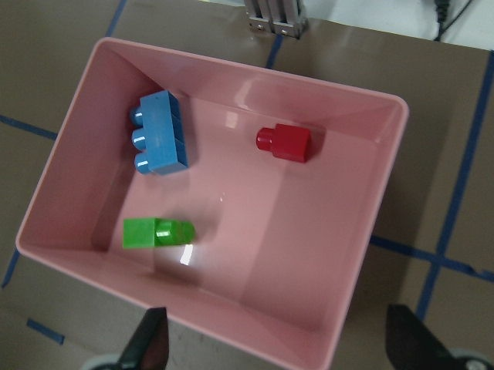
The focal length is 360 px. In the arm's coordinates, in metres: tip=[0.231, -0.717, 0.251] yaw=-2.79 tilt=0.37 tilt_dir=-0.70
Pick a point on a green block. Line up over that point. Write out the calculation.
Green block: pixel (143, 233)
Going straight down, the gripper lands at: (303, 281)
Gap right in the image ≈ -0.165 m
Gap up in the image ≈ 0.056 m
Image right, in the arm's axes = (cos(yaw), sin(yaw)) = (cos(-2.79), sin(-2.79)) = (-0.939, -0.344)
Image up, in the arm's axes = (-sin(yaw), cos(yaw)) = (0.344, -0.939)
Move = gap right × image right + gap up × image up = -0.165 × (-0.939, -0.344) + 0.056 × (0.344, -0.939) = (0.174, 0.004) m
New position = tip + move = (0.231, -0.717) + (0.174, 0.004) = (0.405, -0.713) m
Length of the move = √(0.174² + 0.004²) = 0.174 m
Already lined up (within 0.02 m)? 0.174 ≥ 0.02, so no
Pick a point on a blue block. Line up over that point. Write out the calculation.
Blue block: pixel (160, 135)
Going straight down, the gripper lands at: (303, 281)
Gap right in the image ≈ -0.159 m
Gap up in the image ≈ 0.173 m
Image right, in the arm's axes = (cos(yaw), sin(yaw)) = (cos(-2.79), sin(-2.79)) = (-0.939, -0.344)
Image up, in the arm's axes = (-sin(yaw), cos(yaw)) = (0.344, -0.939)
Move = gap right × image right + gap up × image up = -0.159 × (-0.939, -0.344) + 0.173 × (0.344, -0.939) = (0.209, -0.108) m
New position = tip + move = (0.231, -0.717) + (0.209, -0.108) = (0.440, -0.825) m
Length of the move = √(0.209² + (-0.108)²) = 0.235 m
Already lined up (within 0.02 m)? 0.235 ≥ 0.02, so no
